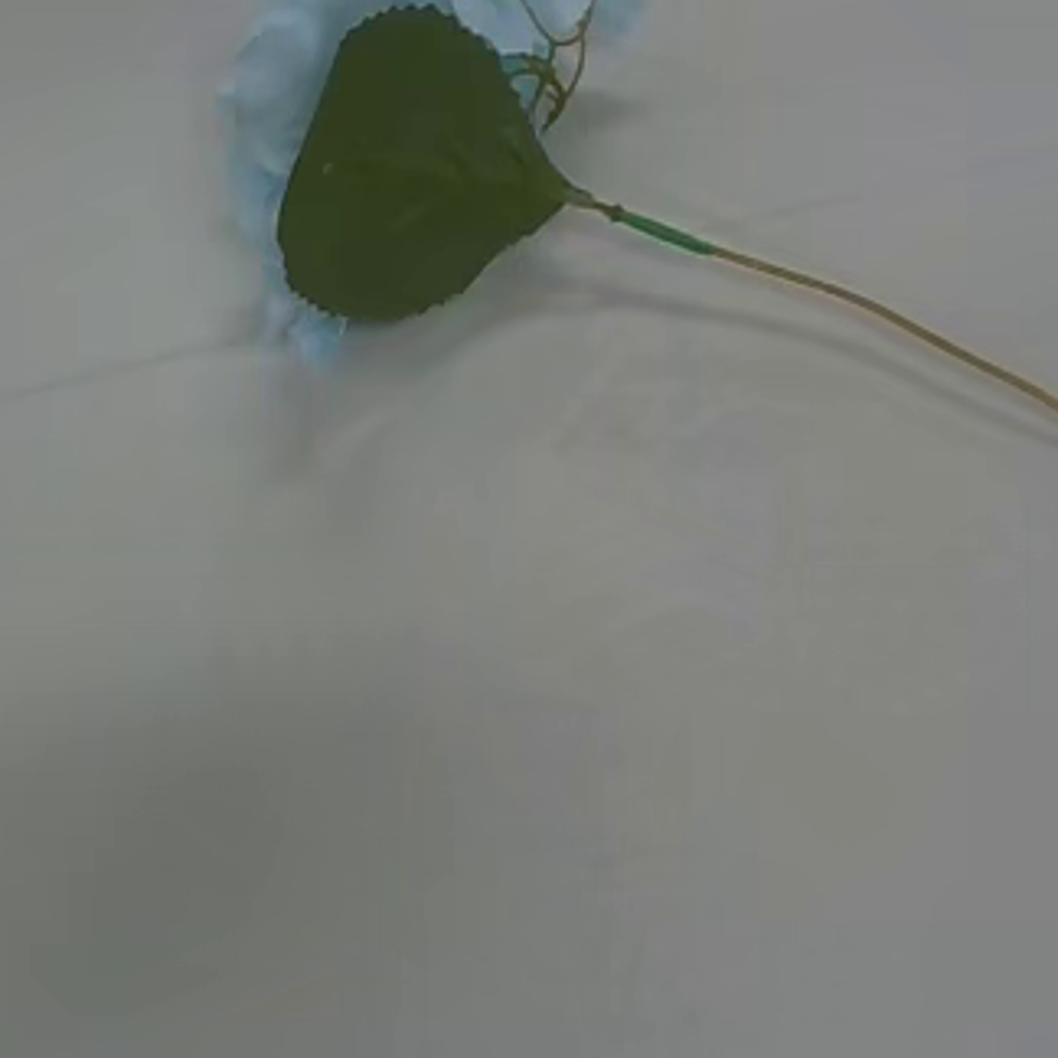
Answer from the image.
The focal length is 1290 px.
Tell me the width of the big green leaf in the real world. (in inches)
3.3

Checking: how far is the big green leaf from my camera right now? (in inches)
14.6

